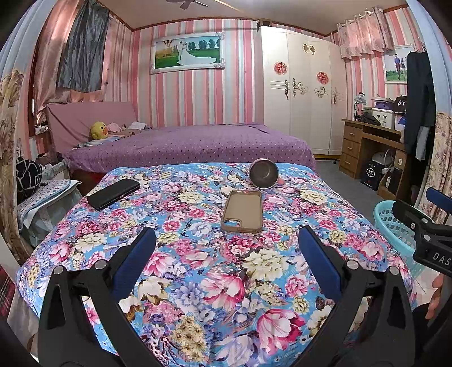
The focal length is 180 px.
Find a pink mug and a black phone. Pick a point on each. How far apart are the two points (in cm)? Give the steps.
Pink mug: at (264, 172), depth ~ 47.2 cm
Black phone: at (113, 193), depth ~ 38.7 cm
Offset across the image ~ 40.3 cm
Depth offset = 47.2 - 38.7 = 8.5 cm
Distance = sqrt(offset across the image**2 + depth offset**2) = sqrt(40.3**2 + 8.5**2) = 41.2 cm
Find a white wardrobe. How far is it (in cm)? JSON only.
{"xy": [299, 93], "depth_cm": 224.1}
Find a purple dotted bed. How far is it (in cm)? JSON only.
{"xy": [191, 147], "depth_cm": 112.1}
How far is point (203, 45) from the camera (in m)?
2.387
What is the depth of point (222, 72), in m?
2.622
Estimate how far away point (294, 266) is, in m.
0.210
